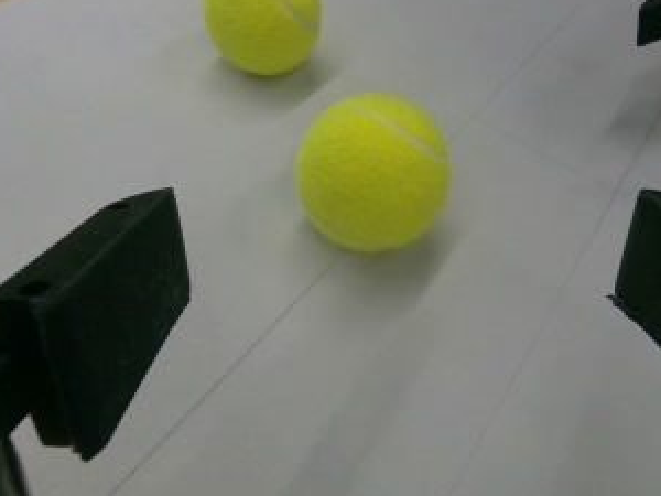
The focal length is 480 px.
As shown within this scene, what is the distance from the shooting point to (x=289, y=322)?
20.0cm

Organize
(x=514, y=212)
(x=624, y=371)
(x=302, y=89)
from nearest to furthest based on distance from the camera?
1. (x=624, y=371)
2. (x=514, y=212)
3. (x=302, y=89)

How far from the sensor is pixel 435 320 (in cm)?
20.2

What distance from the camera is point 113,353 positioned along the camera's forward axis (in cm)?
7.5

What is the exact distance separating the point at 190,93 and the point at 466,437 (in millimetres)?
235

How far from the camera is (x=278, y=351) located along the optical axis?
0.192m

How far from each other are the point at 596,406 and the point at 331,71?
23.8cm

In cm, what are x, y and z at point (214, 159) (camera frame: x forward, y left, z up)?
(25.4, 5.9, 4.6)

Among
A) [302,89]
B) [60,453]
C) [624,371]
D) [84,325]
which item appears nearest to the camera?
[84,325]

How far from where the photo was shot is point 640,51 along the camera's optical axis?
13.32 inches

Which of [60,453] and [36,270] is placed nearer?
[36,270]

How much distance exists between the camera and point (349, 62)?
31.0cm

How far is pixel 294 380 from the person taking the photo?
185 millimetres

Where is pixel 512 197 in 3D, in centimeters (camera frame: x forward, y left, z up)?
(24.7, -9.7, 2.7)

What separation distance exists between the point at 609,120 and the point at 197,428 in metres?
0.291

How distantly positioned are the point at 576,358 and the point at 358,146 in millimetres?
127

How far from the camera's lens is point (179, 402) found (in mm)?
179

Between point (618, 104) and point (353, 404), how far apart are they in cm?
26.6

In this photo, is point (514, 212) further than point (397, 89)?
No

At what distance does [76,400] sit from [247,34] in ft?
0.763

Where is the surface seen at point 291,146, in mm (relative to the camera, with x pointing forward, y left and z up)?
(262, 20, 55)

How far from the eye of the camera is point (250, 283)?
0.691 feet
